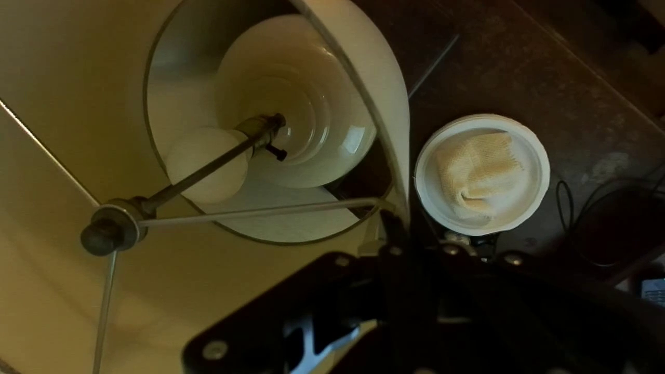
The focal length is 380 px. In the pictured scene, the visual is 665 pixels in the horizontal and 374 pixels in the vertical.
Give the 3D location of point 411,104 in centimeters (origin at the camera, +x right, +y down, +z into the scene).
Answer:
(15.2, -17.2, 77.2)

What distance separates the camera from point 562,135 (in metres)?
0.740

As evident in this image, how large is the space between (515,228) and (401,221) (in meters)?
0.777

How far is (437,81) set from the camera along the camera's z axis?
0.745 m

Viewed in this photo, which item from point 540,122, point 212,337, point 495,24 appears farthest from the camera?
point 540,122

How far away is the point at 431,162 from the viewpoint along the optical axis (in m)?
0.771

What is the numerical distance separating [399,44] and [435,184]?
291 mm

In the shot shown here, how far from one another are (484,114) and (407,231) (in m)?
0.667

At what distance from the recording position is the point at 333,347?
0.385 ft

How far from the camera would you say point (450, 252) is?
0.128m

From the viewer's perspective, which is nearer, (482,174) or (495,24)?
(495,24)

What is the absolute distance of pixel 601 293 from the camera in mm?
103

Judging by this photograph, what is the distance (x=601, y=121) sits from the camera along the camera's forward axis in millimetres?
716

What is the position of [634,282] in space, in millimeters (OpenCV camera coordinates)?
(561, 177, 718)

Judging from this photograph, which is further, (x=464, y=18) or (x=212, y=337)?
(x=464, y=18)

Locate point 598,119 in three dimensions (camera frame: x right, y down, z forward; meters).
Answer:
(0.492, -0.131, 0.716)

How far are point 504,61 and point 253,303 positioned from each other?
0.742 m

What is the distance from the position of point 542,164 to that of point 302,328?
75.9 centimetres

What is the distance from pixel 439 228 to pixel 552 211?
0.770ft

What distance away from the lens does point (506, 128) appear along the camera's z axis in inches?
28.58

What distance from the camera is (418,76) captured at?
2.087 feet

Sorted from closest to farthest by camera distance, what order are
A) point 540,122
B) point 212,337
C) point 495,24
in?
point 212,337 < point 495,24 < point 540,122

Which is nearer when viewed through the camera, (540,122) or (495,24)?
(495,24)
